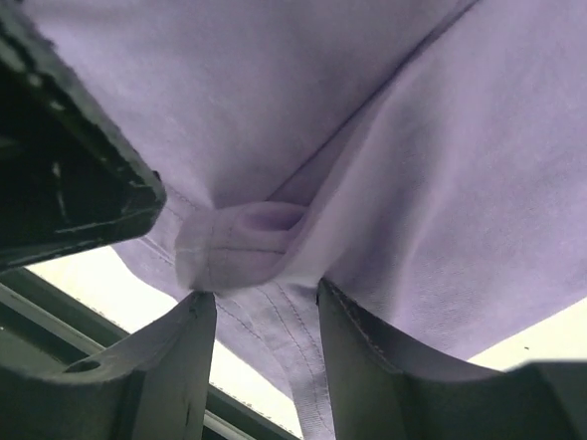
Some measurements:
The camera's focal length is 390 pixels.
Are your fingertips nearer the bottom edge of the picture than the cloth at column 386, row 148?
Yes.
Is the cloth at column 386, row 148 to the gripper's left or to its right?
Right.
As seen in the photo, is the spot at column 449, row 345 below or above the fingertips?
Below.
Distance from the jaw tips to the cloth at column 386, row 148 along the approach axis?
2.6 cm.
